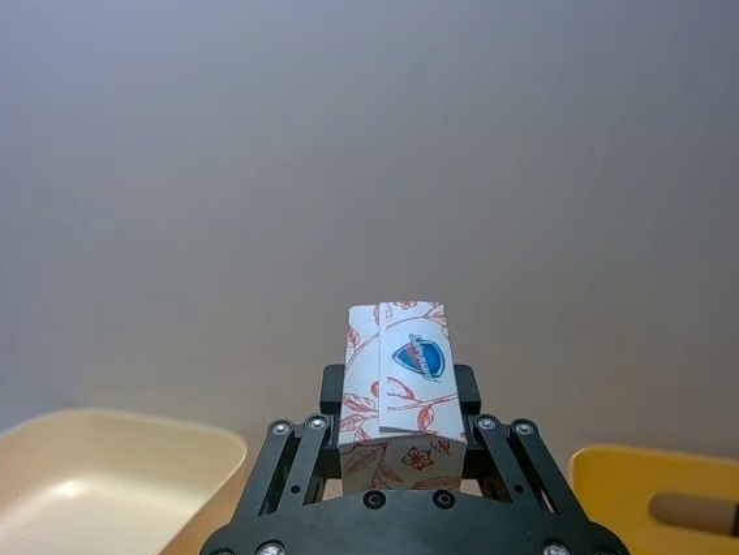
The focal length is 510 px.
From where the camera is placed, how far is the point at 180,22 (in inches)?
16.01

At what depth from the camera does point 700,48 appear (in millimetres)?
317

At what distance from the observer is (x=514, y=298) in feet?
1.249

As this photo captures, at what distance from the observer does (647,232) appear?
1.137 feet

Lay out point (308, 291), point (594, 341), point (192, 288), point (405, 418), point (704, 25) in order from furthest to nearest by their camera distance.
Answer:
point (192, 288) > point (308, 291) > point (594, 341) > point (704, 25) > point (405, 418)

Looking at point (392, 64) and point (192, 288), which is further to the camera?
point (192, 288)

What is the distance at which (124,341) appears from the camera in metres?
0.499

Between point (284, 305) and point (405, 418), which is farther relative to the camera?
point (284, 305)

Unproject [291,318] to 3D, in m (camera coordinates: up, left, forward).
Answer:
(-0.035, 0.067, 0.438)

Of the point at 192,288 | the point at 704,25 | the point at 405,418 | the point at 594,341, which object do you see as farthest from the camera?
the point at 192,288

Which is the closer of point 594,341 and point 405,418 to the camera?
point 405,418

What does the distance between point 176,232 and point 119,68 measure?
0.145 m

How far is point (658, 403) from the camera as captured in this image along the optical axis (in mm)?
368

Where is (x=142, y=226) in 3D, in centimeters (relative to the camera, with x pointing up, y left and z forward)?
(4.7, 20.5, 46.1)

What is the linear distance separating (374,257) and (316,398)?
139 millimetres

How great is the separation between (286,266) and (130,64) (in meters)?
0.214

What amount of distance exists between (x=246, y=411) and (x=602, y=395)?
0.998ft

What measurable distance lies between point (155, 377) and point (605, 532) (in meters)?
0.466

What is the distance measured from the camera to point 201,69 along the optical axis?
0.411 meters

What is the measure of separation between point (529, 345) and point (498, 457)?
260 millimetres

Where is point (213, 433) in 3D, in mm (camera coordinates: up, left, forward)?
(-147, 147, 479)

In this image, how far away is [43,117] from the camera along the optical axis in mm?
464

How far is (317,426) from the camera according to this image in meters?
0.149
